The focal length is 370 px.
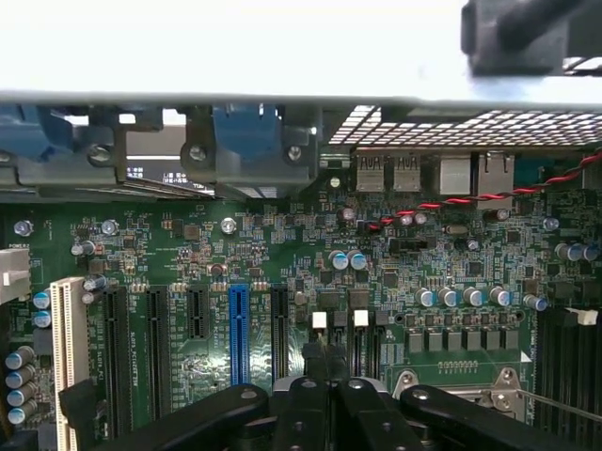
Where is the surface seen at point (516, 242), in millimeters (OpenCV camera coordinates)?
(116, 7, 197)

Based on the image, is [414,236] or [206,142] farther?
[414,236]

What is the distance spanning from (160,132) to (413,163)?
4.85 inches

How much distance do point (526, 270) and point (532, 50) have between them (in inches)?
7.47

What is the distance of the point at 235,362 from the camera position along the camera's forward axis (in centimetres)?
18.4

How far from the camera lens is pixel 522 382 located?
0.662ft

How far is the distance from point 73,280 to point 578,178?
246 millimetres

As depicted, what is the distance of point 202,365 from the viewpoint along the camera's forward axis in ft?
0.626

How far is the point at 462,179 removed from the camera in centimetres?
16.6

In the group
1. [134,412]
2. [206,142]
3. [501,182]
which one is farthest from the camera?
[134,412]

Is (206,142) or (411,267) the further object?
(411,267)

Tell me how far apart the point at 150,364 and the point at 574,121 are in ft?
0.676

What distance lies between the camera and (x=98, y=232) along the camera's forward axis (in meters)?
0.184

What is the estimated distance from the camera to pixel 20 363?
0.178 metres

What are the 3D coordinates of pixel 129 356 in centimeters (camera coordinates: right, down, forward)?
(-8.8, 6.5, 18.9)

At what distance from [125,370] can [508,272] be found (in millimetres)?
207

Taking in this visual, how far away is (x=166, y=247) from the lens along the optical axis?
187mm

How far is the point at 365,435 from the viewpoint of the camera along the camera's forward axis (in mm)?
76

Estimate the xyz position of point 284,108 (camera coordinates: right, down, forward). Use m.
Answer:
(-0.003, -0.023, 0.069)

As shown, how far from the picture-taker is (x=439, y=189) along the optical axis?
0.166 meters

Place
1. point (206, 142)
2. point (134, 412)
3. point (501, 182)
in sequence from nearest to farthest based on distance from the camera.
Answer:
point (206, 142)
point (501, 182)
point (134, 412)
